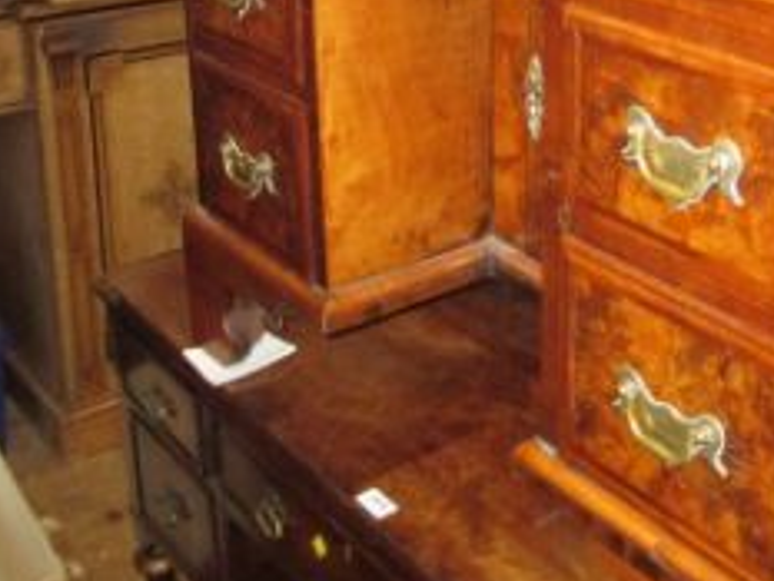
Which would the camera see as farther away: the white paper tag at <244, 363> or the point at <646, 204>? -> white paper tag at <244, 363>
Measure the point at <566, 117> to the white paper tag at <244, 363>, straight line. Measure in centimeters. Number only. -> 60.1
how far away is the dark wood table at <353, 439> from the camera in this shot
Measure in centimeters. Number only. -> 183.3
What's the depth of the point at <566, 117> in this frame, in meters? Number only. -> 1.560
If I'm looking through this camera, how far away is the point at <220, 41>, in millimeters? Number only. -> 1932
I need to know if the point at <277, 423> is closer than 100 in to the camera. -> Yes.
